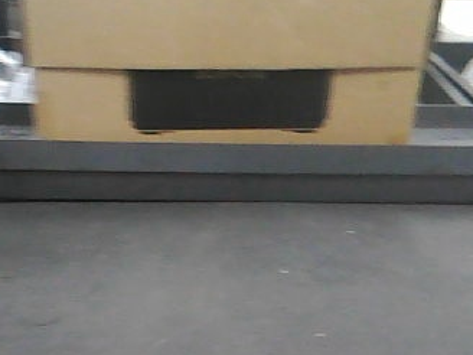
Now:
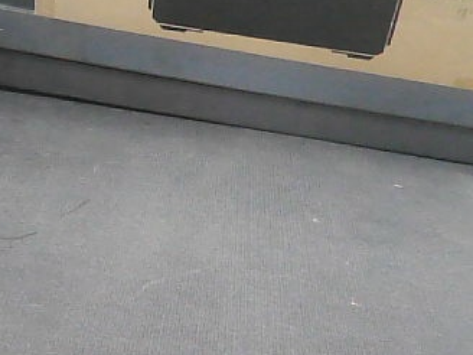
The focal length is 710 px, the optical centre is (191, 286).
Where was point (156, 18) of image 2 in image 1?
[136, 127]
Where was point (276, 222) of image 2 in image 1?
[252, 279]
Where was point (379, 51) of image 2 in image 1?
[321, 125]
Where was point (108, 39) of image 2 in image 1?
[97, 150]
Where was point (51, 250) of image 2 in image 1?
[76, 329]
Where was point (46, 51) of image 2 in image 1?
[48, 166]
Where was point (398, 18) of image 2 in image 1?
[332, 97]
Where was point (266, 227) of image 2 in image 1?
[244, 283]
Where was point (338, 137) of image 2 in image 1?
[297, 198]
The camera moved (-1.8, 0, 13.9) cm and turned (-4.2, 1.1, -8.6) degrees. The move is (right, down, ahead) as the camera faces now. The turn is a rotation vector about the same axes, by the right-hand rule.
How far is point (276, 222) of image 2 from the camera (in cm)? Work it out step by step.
Match in image 1: (252, 279)
Lens distortion: small
Without the rotation = (252, 279) rotated by (4.2, -1.1, 8.6) degrees = (243, 235)
Disparity in x = 243 - 276 = -33 px
Pixels from centre = 243 - 191 = 52 px
Depth = (focal length · move right - pixels from centre · move ahead) / disparity = (710 · (-1.8) - 52 · 13.9) / (-33) = (-1278 - 722.8) / (-33) = -2000.8 / (-33) = 60.6 cm
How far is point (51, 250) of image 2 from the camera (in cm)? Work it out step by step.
Match in image 1: (76, 329)
Lens distortion: small
Without the rotation = (76, 329) rotated by (4.2, -1.1, 8.6) degrees = (61, 258)
Disparity in x = 61 - 51 = 10 px
Pixels from centre = 61 - 191 = -130 px
Depth = (focal length · move right - pixels from centre · move ahead) / disparity = (710 · (-1.8) - (-130) · 13.9) / 10 = (-1278 - (-1807)) / 10 = 529 / 10 = 52.9 cm
